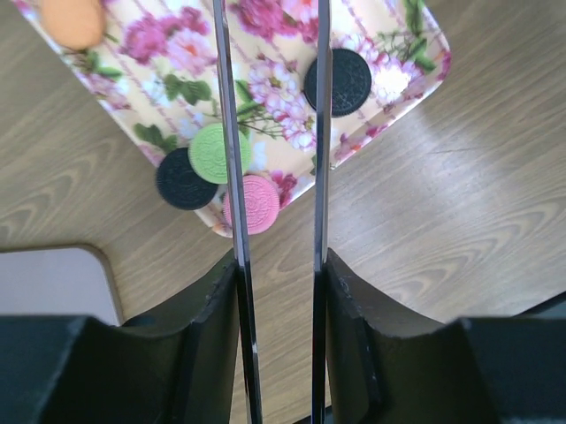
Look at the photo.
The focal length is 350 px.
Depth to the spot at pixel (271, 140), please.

26.3 cm

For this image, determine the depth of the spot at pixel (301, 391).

32.2 cm

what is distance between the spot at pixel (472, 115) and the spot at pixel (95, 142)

29.3 cm

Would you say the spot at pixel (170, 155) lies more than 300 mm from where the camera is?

no

